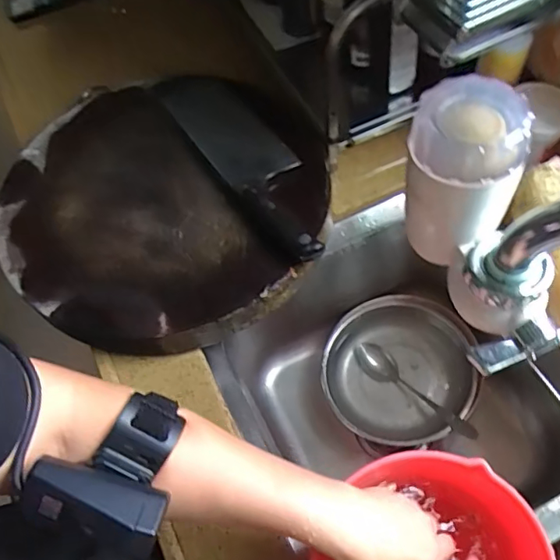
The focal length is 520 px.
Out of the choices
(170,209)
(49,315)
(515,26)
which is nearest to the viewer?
(515,26)

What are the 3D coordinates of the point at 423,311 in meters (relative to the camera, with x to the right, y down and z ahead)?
(0.197, 0.046, 0.692)

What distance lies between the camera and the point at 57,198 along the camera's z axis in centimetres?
60.8

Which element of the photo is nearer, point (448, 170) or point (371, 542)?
point (448, 170)

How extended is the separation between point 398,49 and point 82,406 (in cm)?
50.5

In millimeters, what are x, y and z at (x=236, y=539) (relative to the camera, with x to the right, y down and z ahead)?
(-37, 225, 423)

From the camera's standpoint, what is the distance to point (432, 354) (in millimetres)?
679

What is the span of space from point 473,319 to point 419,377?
1.302ft

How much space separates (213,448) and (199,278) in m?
0.244

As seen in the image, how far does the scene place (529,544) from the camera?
0.350 m

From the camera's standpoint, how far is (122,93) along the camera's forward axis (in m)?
0.687

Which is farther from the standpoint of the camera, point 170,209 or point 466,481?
point 170,209

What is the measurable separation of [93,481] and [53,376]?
67 mm

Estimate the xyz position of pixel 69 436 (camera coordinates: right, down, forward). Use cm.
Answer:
(-11.6, 8.8, 28.7)

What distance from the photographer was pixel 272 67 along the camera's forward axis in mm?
753

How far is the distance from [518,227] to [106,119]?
552 millimetres

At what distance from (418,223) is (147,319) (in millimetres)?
292

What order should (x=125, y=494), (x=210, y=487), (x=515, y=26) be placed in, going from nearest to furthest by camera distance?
1. (x=125, y=494)
2. (x=210, y=487)
3. (x=515, y=26)

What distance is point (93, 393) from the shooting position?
0.991 ft

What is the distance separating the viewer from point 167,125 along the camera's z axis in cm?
67.2

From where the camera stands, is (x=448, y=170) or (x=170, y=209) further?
(x=170, y=209)

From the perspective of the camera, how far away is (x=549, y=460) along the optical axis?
0.593 m

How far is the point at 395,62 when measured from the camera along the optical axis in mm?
619
